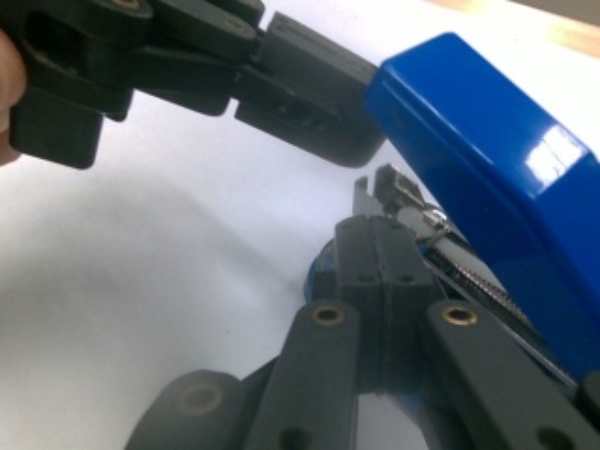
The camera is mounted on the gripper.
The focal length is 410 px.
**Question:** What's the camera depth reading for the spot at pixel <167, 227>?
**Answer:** 16.9 cm

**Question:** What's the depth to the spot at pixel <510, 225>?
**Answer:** 8.1 cm

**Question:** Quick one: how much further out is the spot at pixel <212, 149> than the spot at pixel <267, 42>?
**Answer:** 11.0 cm

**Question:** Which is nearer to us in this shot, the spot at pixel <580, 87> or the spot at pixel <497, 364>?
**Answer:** The spot at pixel <497, 364>

